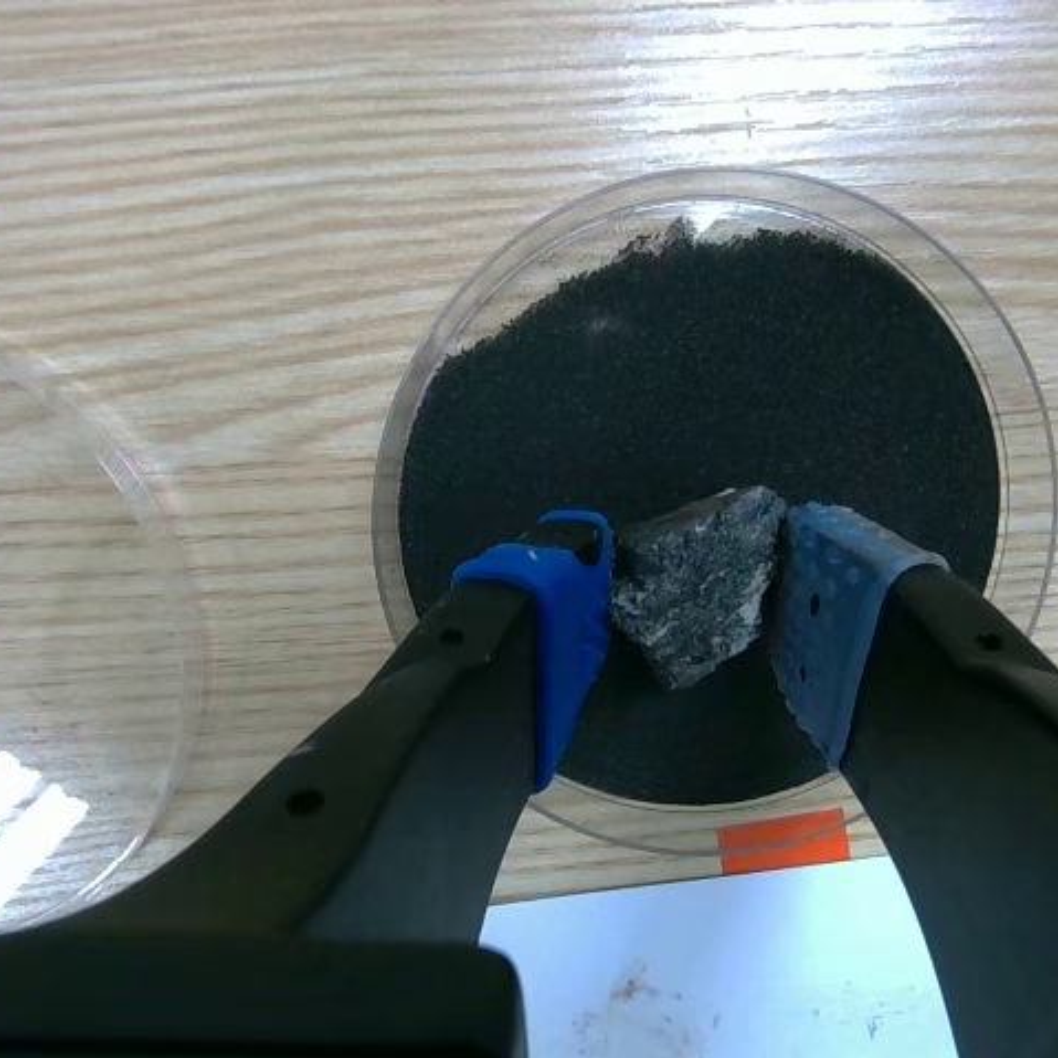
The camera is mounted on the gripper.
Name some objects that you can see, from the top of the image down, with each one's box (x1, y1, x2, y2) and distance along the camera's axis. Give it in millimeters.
- clear petri dish: [373, 168, 1058, 855]; 117 mm
- black powder: [400, 232, 998, 806]; 119 mm

